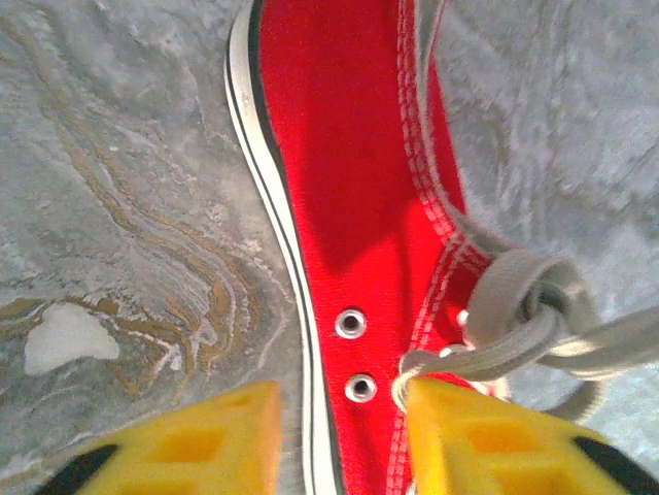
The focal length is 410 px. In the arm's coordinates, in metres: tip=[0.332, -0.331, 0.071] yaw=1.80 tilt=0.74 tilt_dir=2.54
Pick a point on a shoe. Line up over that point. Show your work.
Shoe: at (333, 83)
Where the gripper would land: (254, 356)
Error right in the image ≈ 0.000 m
Error up in the image ≈ 0.075 m
Image right, in the arm's axes = (cos(yaw), sin(yaw)) = (cos(1.80), sin(1.80)) = (-0.227, 0.974)
Image up, in the arm's axes = (-sin(yaw), cos(yaw)) = (-0.974, -0.227)
Move = error right × image right + error up × image up = 0.000 × (-0.227, 0.974) + 0.075 × (-0.974, -0.227) = (-0.073, -0.017) m
Goal = tip + move = (0.332, -0.331) + (-0.073, -0.017) = (0.259, -0.348) m
Distance to move = √((-0.073)² + (-0.017)²) = 0.075 m
Lined up already (within 0.02 m)? 0.075 ≥ 0.02, so no
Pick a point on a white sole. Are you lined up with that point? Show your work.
White sole: at (319, 463)
Where the gripper would land: (254, 356)
Error right in the image ≈ 0.014 m
Error up in the image ≈ -0.032 m
Image right, in the arm's axes = (cos(yaw), sin(yaw)) = (cos(1.80), sin(1.80)) = (-0.227, 0.974)
Image up, in the arm's axes = (-sin(yaw), cos(yaw)) = (-0.974, -0.227)
Move = error right × image right + error up × image up = 0.014 × (-0.227, 0.974) + (-0.032) × (-0.974, -0.227) = (0.028, 0.021) m
Goal = tip + move = (0.332, -0.331) + (0.028, 0.021) = (0.360, -0.310) m
Distance to move = √(0.028² + 0.021²) = 0.035 m
Lined up (within 0.02 m)? 0.035 ≥ 0.02, so no
